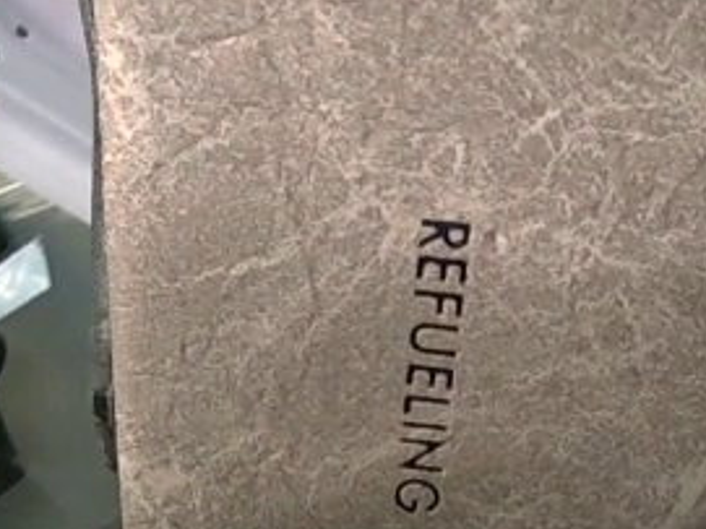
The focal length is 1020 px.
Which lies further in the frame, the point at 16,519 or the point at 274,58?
the point at 16,519

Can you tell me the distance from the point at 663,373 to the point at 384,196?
3.2 cm

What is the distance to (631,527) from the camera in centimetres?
10.4

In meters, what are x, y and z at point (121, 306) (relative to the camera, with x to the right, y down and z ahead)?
(-0.023, 0.004, 0.103)

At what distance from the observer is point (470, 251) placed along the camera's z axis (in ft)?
0.31

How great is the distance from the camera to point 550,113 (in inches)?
3.51

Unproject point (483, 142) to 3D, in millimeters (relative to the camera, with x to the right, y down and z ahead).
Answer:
(11, -11, 91)

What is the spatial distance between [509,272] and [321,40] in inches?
1.04

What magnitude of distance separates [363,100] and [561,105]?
0.056 feet

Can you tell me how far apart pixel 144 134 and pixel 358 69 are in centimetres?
2.1

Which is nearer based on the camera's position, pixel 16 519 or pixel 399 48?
pixel 399 48

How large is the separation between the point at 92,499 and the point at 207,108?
0.63 metres

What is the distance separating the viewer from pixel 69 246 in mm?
844

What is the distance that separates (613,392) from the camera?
9.8cm

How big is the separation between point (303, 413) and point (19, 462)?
680mm

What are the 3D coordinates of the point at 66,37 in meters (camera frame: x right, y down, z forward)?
(-0.120, -0.094, 0.456)

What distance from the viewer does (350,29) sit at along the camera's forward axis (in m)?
0.09

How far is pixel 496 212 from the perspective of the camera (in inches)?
3.65

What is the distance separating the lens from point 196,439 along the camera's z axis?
106mm

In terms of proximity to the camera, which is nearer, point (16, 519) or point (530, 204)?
point (530, 204)

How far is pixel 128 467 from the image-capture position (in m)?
0.11
